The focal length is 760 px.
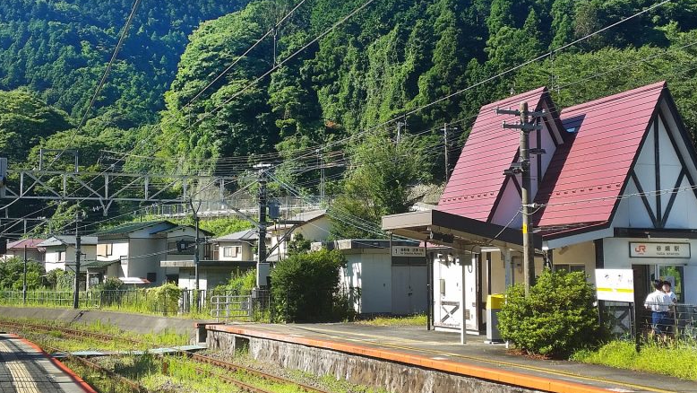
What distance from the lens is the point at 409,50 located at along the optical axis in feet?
226

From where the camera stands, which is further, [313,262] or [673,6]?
[673,6]

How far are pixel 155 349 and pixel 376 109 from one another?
47.8m

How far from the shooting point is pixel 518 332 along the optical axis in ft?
54.7

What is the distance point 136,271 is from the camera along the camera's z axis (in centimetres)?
5352

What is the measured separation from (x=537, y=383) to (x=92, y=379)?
36.9ft

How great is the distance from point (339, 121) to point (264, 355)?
51.8m

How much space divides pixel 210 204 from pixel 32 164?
756 inches

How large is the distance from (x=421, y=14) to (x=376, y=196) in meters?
34.4

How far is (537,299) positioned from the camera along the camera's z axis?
16494 mm

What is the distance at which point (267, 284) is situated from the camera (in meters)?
31.6

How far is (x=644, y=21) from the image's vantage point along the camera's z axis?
63115mm

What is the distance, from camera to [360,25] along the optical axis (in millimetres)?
79623

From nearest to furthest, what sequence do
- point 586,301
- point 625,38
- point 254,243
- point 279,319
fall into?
point 586,301
point 279,319
point 254,243
point 625,38

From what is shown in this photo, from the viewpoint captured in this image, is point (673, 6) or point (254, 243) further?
point (673, 6)

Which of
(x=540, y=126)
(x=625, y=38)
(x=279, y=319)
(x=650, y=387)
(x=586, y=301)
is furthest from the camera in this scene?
(x=625, y=38)

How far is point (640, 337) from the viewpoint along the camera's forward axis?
16.0 m

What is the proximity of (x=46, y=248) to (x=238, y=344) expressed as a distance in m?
48.2

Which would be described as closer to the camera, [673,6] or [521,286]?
[521,286]

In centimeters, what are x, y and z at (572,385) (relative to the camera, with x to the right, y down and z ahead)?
(314, 264, 1094)

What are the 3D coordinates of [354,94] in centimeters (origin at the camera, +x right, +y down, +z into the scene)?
(54, -972, 7314)

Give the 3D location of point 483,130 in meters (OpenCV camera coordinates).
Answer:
(4.39, -2.15, 25.23)

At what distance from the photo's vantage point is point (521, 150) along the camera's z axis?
18.2m
